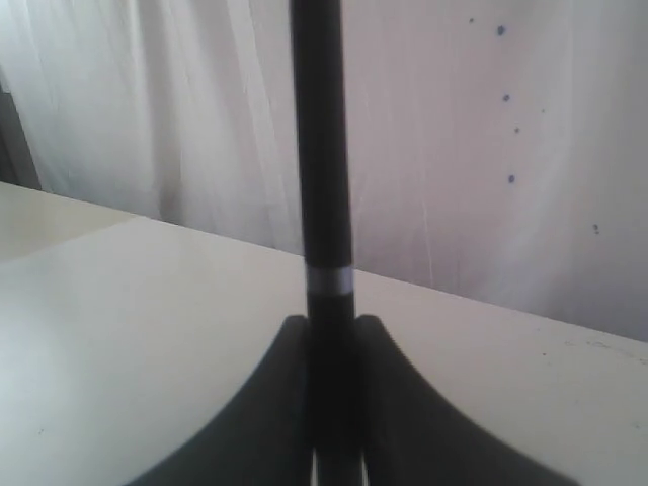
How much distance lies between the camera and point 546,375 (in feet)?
1.671

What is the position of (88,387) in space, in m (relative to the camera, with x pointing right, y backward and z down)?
(-0.276, -0.593, 0.194)

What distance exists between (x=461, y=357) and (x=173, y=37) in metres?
0.934

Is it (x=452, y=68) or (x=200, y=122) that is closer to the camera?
(x=452, y=68)

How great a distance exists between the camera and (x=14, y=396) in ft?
1.952

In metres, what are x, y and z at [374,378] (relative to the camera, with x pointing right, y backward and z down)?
(0.009, -0.088, 0.028)

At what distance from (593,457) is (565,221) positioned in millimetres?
307

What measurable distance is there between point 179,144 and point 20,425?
2.690ft

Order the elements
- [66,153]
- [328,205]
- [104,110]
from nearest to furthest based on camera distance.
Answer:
[328,205] < [104,110] < [66,153]

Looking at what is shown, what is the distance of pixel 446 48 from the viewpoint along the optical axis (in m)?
0.682

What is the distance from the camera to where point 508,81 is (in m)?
0.640

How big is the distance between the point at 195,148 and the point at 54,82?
804mm

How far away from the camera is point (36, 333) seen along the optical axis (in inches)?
29.23

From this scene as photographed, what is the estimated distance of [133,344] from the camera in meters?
0.674

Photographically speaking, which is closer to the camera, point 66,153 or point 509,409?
point 509,409

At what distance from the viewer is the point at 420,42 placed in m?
0.704

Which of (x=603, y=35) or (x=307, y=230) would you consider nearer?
(x=307, y=230)

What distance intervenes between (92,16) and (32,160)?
100.5 centimetres

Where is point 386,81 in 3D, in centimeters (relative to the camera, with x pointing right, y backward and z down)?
(9.6, -76.5, -21.5)

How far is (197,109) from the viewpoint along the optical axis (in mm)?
1144

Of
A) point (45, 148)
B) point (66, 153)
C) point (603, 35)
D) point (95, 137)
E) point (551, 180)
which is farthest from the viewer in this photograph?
point (45, 148)

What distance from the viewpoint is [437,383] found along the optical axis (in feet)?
1.701

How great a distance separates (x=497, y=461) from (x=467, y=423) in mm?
11
